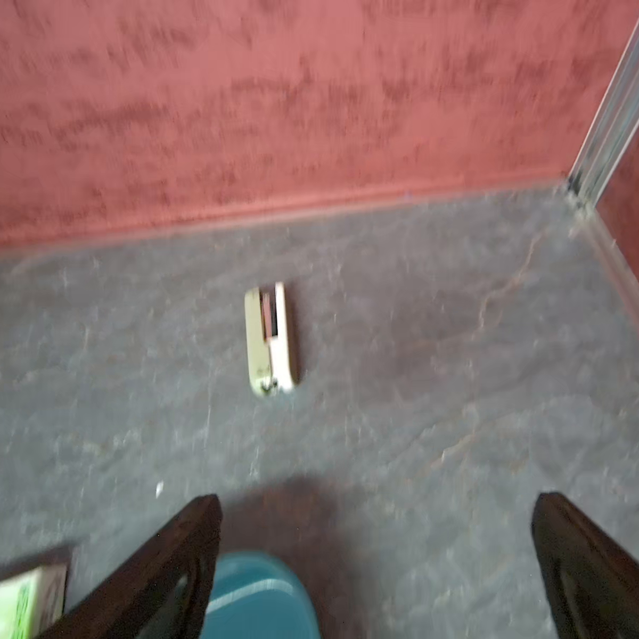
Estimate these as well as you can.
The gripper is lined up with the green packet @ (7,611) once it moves 24.6 centimetres left and 18.8 centimetres down.
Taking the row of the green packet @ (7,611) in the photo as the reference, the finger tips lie above it.
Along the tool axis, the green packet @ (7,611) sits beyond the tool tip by 6.7 centimetres.
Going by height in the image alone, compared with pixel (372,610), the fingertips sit higher.
